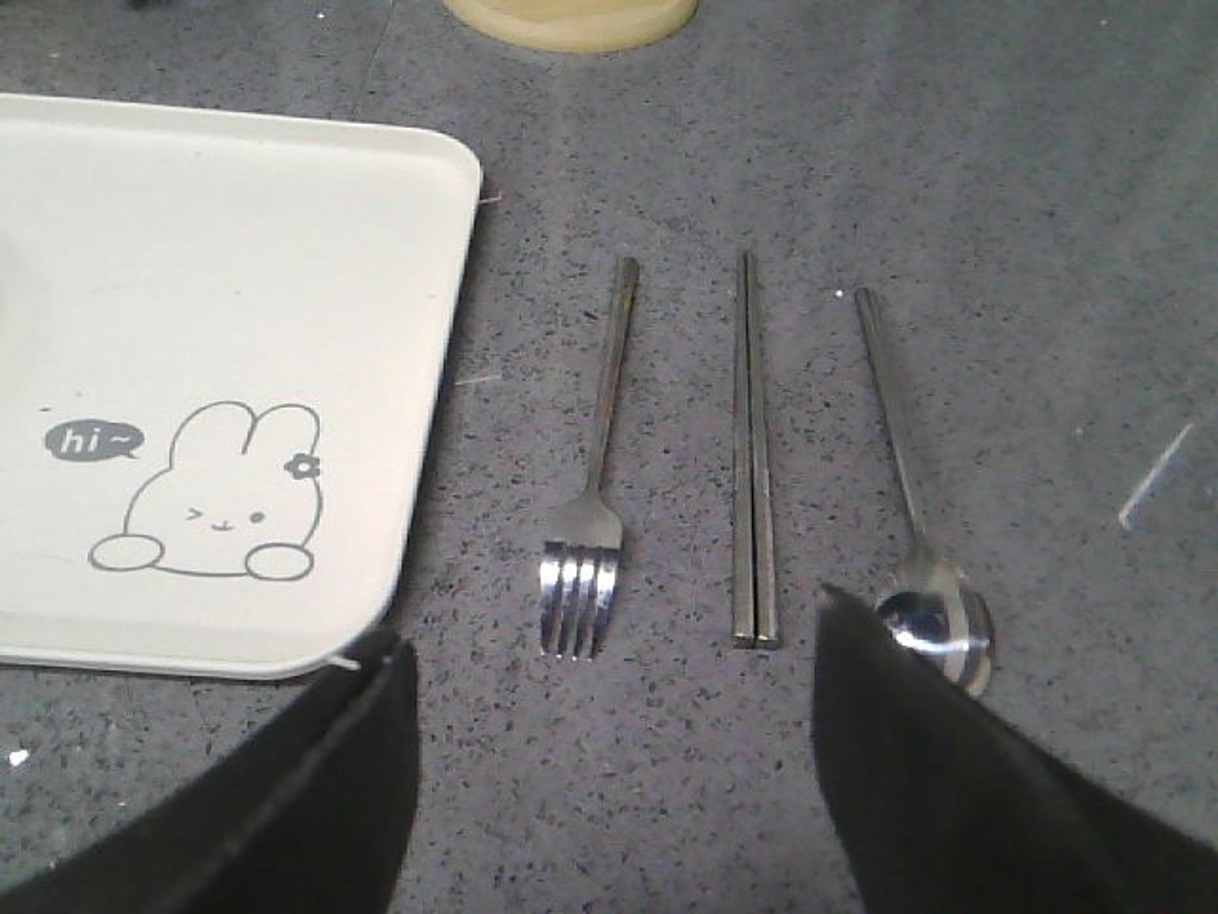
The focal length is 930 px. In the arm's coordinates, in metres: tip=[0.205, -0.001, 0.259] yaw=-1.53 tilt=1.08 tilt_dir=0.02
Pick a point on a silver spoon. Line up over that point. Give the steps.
Silver spoon: at (933, 610)
Going straight down, the gripper lands: below the image
Offset right in the image ≈ 0.104 m
Offset up in the image ≈ 0.102 m
Image right, in the arm's axes = (cos(yaw), sin(yaw)) = (cos(-1.53), sin(-1.53)) = (0.041, -0.999)
Image up, in the arm's axes = (-sin(yaw), cos(yaw)) = (0.999, 0.041)
Move = offset right × image right + offset up × image up = 0.104 × (0.041, -0.999) + 0.102 × (0.999, 0.041) = (0.106, -0.100) m
Target = tip + move = (0.205, -0.001) + (0.106, -0.100) = (0.311, -0.101) m
Length of the move = √(0.106² + (-0.100)²) = 0.146 m
Lined up before the move (within 0.02 m)? 0.146 ≥ 0.02, so no
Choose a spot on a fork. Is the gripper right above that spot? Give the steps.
Fork: at (581, 553)
Going straight down, the gripper lands: below the image
Offset right in the image ≈ -0.007 m
Offset up in the image ≈ 0.117 m
Image right, in the arm's axes = (cos(yaw), sin(yaw)) = (cos(-1.53), sin(-1.53)) = (0.041, -0.999)
Image up, in the arm's axes = (-sin(yaw), cos(yaw)) = (0.999, 0.041)
Move = offset right × image right + offset up × image up = -0.007 × (0.041, -0.999) + 0.117 × (0.999, 0.041) = (0.117, 0.012) m
Target = tip + move = (0.205, -0.001) + (0.117, 0.012) = (0.322, 0.011) m
Length of the move = √(0.117² + 0.012²) = 0.118 m
Lined up (within 0.02 m)? 0.118 ≥ 0.02, so no
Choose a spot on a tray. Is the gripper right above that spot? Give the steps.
Tray: at (231, 286)
Going straight down, the gripper lands: below the image
Offset right in the image ≈ -0.145 m
Offset up in the image ≈ 0.236 m
Image right, in the arm's axes = (cos(yaw), sin(yaw)) = (cos(-1.53), sin(-1.53)) = (0.041, -0.999)
Image up, in the arm's axes = (-sin(yaw), cos(yaw)) = (0.999, 0.041)
Move = offset right × image right + offset up × image up = -0.145 × (0.041, -0.999) + 0.236 × (0.999, 0.041) = (0.230, 0.155) m
Target = tip + move = (0.205, -0.001) + (0.230, 0.155) = (0.435, 0.154) m
Length of the move = √(0.230² + 0.155²) = 0.277 m
Lined up (within 0.02 m)? 0.277 ≥ 0.02, so no
